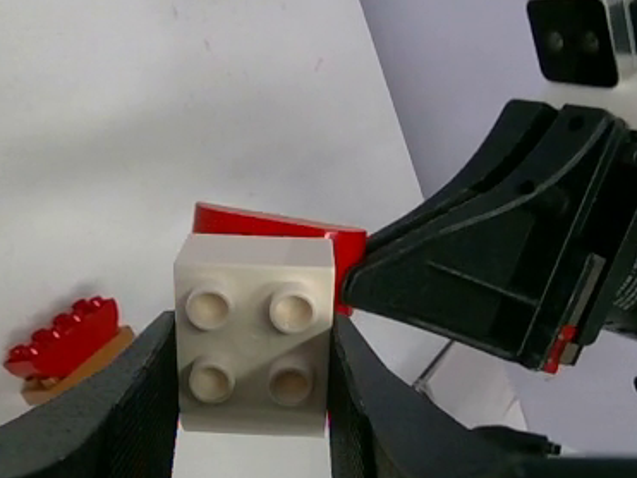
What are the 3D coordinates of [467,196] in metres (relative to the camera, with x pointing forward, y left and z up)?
(0.257, -0.056, 0.016)

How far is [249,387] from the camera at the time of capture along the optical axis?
0.465 ft

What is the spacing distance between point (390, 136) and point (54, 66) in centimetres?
40.5

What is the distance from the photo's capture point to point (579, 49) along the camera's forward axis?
0.923 feet

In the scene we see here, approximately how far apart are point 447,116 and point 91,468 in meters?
0.725

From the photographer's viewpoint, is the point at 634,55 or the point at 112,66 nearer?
the point at 634,55

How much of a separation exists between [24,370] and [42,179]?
11.5 centimetres

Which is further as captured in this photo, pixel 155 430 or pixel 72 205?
pixel 72 205

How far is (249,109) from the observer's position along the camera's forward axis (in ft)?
1.820

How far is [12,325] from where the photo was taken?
364mm

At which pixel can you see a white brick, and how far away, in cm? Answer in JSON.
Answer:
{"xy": [256, 330], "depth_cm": 13.8}

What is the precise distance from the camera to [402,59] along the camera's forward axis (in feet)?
2.489

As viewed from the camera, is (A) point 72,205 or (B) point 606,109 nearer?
(B) point 606,109

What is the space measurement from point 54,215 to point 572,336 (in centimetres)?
29.3

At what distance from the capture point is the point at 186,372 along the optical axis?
5.52 inches

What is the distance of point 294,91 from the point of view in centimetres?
60.7

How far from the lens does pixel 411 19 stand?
73.7 cm

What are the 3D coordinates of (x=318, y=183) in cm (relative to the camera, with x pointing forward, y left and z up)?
(61.3, 0.1, 5.1)
